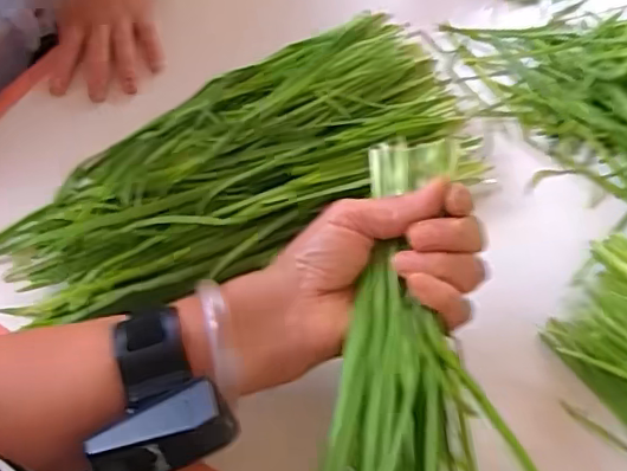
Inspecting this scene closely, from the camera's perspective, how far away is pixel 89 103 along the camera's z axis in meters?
0.51

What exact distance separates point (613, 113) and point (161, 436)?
410mm

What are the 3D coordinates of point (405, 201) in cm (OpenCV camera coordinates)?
(4.6, -1.8, 36.1)

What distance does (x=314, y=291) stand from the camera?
0.36 meters

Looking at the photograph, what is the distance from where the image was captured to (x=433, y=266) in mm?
352

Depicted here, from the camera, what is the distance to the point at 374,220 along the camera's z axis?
0.36 metres

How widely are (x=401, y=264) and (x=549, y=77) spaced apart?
28.3 centimetres

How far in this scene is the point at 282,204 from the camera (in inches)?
16.98

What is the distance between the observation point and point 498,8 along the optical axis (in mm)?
621

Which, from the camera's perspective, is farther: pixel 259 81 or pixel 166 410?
pixel 259 81

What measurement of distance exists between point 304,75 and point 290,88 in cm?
1.5

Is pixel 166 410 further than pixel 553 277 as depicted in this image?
No

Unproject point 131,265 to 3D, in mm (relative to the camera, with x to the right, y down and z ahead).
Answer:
(-115, 19, 406)

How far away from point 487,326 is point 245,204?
6.77 inches

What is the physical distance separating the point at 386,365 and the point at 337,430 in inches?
1.58

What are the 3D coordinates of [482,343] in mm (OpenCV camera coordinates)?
(101, 66, 441)

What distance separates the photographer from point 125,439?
1.016 feet

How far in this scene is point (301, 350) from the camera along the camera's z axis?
1.179 ft

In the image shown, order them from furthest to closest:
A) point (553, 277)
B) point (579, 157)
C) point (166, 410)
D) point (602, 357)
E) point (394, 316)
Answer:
point (579, 157) > point (553, 277) > point (602, 357) > point (394, 316) > point (166, 410)

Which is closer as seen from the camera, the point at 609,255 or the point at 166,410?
the point at 166,410

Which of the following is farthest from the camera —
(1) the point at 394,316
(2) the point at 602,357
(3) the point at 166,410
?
(2) the point at 602,357

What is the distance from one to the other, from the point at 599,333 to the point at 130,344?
26.7 centimetres

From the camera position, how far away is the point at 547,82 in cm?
55.6
